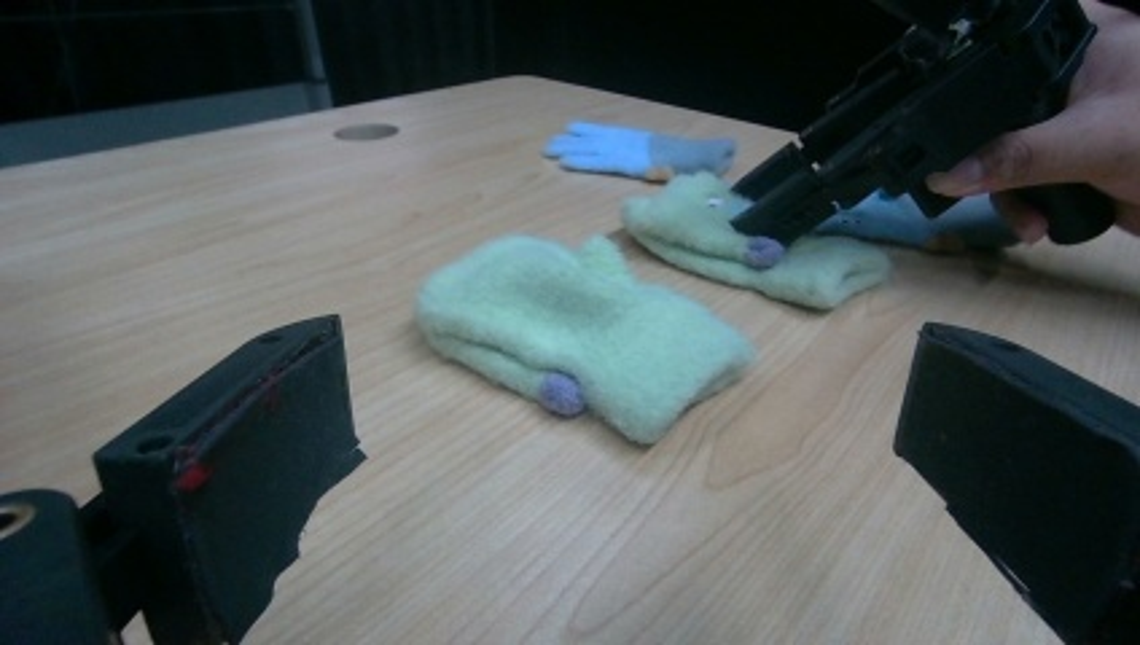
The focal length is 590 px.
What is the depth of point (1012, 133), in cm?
22.1
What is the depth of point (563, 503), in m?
0.16
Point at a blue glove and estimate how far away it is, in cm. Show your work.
Location: (646, 154)
Opposite edges: (550, 143), (729, 165)
Size in the image = √((729 - 550)² + (165 - 143)²) = 180 px
Actual size ≈ 12.6 cm
Depth = focal length × actual size / size in the image = 590 × 12.6 / 180 = 41.3 cm
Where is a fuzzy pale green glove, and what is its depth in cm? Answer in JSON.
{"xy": [600, 342], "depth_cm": 19.7}
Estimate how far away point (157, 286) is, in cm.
25.7
